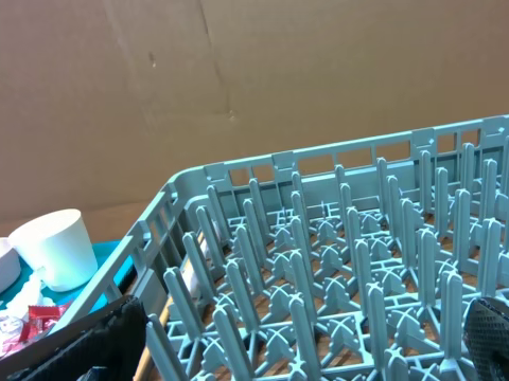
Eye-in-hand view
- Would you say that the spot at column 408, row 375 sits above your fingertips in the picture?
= no
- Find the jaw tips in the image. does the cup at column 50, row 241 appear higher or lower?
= higher
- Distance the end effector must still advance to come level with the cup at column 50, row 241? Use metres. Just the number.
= 0.251
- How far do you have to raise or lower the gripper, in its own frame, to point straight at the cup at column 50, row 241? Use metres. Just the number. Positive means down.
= 0.143
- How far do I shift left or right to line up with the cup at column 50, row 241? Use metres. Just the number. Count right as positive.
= -0.290
